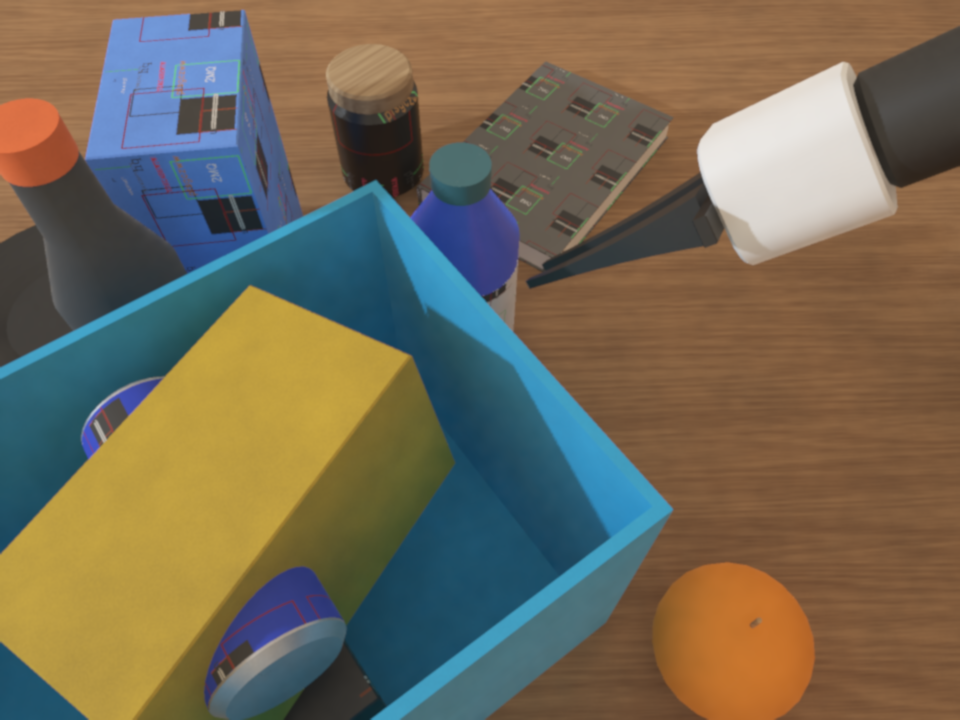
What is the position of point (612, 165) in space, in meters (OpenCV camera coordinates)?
(0.099, -0.146, 0.571)

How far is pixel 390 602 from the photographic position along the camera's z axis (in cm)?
41.8

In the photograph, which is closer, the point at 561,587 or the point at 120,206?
the point at 561,587

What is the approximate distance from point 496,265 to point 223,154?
14.3cm

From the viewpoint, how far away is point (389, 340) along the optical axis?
1.491ft

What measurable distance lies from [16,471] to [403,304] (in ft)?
0.643

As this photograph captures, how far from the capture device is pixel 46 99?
0.641 m

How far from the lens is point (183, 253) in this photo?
1.366 ft

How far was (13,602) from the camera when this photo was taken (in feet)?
0.857

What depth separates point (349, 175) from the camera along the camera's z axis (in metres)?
0.565

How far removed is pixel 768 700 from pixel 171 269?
0.339 meters

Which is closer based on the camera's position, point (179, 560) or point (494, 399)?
point (179, 560)

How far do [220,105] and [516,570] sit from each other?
0.289 meters

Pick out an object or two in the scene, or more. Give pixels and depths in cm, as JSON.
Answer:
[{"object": "book", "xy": [563, 156], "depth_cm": 57.6}, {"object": "jar", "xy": [376, 118], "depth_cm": 51.3}]

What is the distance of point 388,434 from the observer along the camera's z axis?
0.990 feet

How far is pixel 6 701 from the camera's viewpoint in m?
0.392

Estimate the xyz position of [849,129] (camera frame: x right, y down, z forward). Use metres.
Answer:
(0.135, -0.084, 0.278)

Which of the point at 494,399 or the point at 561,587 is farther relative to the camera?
the point at 494,399
